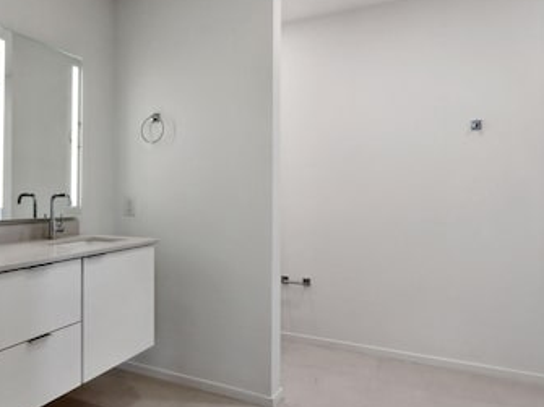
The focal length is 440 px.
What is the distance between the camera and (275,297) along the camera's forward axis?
102 inches

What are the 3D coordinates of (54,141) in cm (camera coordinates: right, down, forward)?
(-130, -37, 239)

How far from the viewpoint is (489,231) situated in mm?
3273

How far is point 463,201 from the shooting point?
3319 mm

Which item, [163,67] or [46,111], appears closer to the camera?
[46,111]

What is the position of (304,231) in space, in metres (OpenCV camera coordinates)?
(0.22, 0.22, 3.67)

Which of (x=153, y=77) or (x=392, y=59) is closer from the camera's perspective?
(x=153, y=77)

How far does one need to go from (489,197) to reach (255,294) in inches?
68.3

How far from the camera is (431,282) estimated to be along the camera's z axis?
340cm

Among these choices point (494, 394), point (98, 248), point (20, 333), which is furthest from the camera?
point (494, 394)

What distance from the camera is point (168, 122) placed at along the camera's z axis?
108 inches

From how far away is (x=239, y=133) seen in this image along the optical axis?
8.45 feet

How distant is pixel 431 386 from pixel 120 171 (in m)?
2.41

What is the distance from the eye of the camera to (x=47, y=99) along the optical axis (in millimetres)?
2325

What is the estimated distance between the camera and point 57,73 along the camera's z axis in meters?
2.38

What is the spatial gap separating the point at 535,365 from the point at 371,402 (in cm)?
118

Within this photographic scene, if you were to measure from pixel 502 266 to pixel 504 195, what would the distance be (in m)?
0.46

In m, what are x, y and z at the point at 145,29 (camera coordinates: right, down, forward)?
(-0.86, -1.18, 2.80)

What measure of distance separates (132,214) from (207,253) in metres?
0.62

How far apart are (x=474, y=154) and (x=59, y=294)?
279 cm

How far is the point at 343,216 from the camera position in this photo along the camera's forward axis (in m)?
3.58

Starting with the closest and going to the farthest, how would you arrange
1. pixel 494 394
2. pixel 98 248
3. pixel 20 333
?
pixel 20 333 → pixel 98 248 → pixel 494 394

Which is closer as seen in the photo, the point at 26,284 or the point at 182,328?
the point at 26,284
